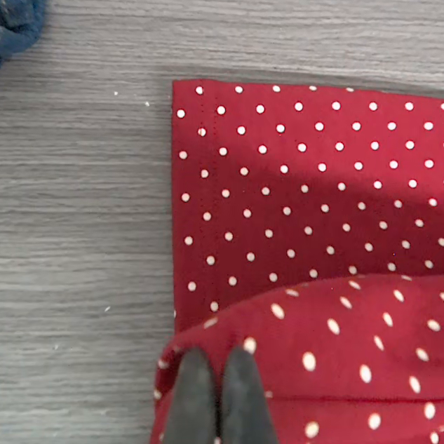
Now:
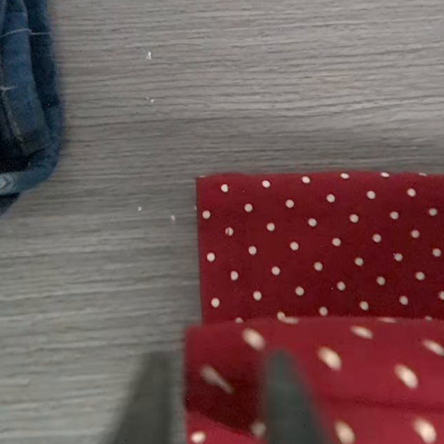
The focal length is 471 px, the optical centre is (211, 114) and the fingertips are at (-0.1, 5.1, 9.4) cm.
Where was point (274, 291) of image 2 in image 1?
[241, 189]
